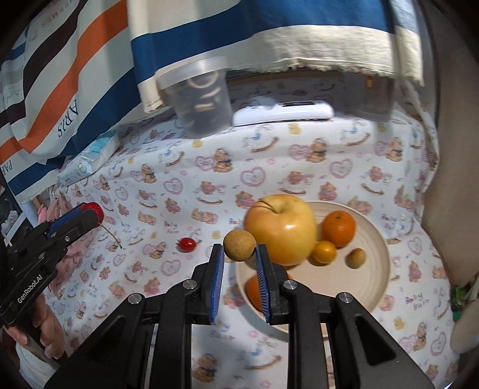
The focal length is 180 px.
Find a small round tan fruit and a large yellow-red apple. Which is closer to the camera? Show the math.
Small round tan fruit: at (239, 245), depth ≈ 11.5 cm
Large yellow-red apple: at (281, 229), depth ≈ 18.2 cm
Depths: 11.5 < 18.2
Answer: small round tan fruit
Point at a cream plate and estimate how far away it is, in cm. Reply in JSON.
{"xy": [374, 278], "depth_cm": 16.3}
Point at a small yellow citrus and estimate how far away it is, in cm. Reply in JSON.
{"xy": [324, 252], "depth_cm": 19.5}
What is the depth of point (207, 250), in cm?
27.5
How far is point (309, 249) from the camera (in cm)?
18.6
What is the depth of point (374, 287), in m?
0.155
